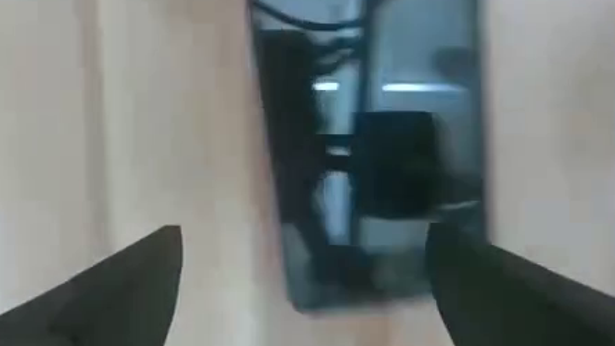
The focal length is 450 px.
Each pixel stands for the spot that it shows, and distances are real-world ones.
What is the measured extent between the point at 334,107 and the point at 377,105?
1.4cm

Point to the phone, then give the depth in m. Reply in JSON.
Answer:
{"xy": [364, 107], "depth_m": 0.150}

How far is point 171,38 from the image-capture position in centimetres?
13.9

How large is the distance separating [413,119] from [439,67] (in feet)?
0.062

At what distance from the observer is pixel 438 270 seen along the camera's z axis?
0.339 ft

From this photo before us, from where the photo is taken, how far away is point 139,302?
2.94 inches

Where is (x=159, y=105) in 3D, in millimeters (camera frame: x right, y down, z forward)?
(-49, -22, 143)

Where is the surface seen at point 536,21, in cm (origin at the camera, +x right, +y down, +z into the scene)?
(7.4, -4.9, 15.2)

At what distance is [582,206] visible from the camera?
0.548 feet

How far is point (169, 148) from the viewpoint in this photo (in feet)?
0.479

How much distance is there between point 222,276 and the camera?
0.157m

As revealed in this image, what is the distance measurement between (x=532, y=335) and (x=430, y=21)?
0.104 m

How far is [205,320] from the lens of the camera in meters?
0.159

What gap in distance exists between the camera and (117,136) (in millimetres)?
143
